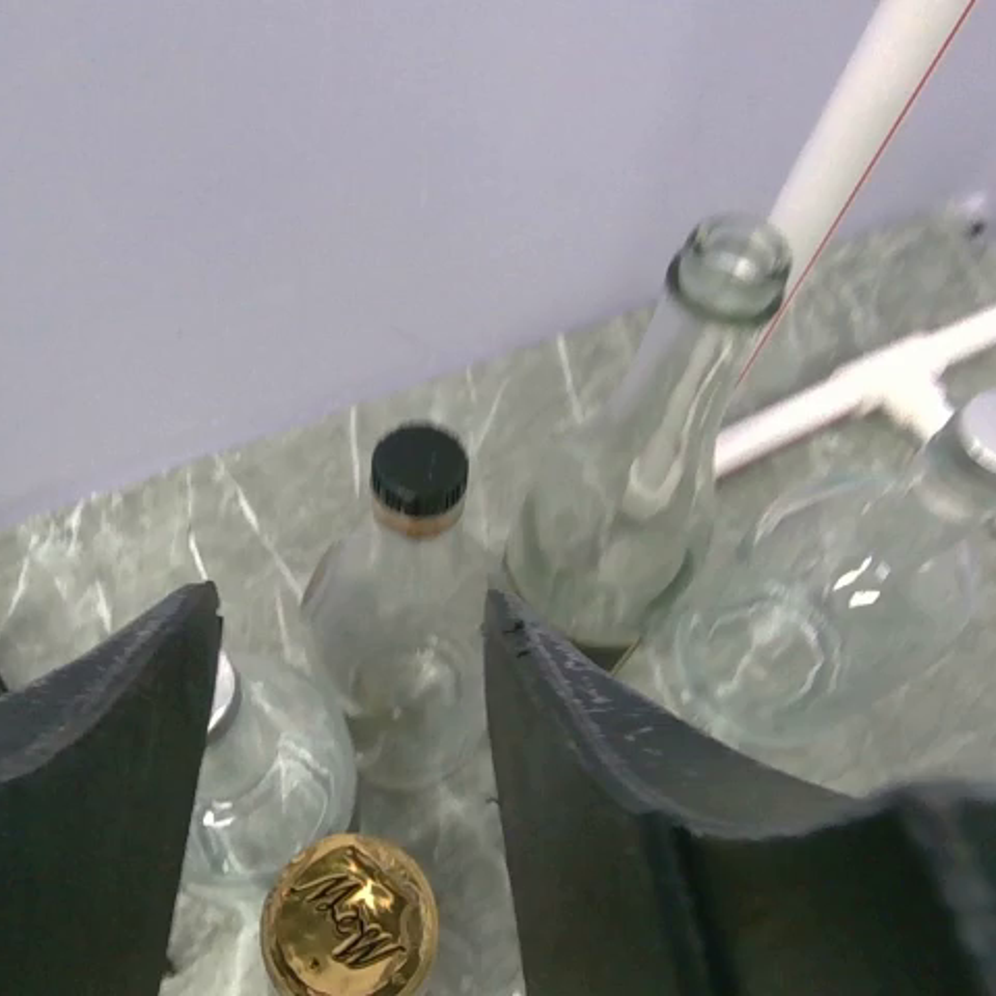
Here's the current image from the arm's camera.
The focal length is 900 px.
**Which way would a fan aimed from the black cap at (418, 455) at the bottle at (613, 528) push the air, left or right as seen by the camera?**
Right

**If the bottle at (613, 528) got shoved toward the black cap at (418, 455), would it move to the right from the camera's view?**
No

